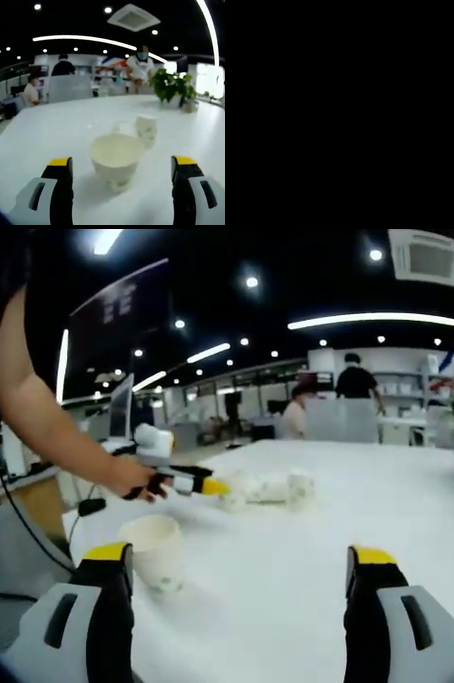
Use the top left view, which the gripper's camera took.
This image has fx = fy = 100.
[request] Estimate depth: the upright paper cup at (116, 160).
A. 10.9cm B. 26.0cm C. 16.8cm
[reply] A
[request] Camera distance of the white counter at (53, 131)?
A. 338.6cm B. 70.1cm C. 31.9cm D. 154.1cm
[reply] C
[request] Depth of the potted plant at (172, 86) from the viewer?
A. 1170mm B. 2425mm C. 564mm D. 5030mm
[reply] C
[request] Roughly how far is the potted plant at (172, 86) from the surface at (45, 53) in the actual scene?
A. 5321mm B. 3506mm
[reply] A
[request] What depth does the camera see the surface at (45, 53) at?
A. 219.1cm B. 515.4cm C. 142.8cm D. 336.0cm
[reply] D
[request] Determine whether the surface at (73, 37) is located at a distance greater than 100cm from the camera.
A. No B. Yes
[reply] B
